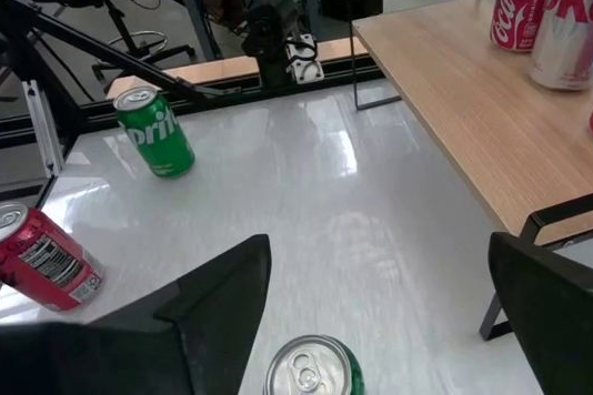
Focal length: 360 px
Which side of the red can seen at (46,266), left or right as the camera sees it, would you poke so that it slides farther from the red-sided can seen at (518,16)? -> Right.
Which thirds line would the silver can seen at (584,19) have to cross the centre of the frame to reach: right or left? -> Left.
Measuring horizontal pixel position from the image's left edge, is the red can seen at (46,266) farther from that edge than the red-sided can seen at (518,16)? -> No.
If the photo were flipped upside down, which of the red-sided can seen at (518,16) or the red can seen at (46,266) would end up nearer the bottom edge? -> The red-sided can.
